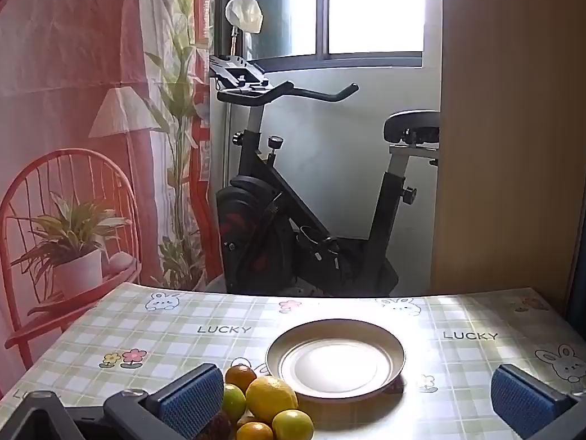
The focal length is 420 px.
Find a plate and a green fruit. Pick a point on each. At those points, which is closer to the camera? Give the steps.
Plate: pixel (328, 359), depth ≈ 58.3 cm
Green fruit: pixel (294, 427), depth ≈ 41.4 cm
Depths: 41.4 < 58.3
Answer: green fruit
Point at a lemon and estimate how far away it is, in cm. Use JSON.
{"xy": [269, 397], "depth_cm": 44.8}
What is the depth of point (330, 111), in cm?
152.6
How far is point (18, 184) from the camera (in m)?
0.62
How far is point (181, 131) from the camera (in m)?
1.14
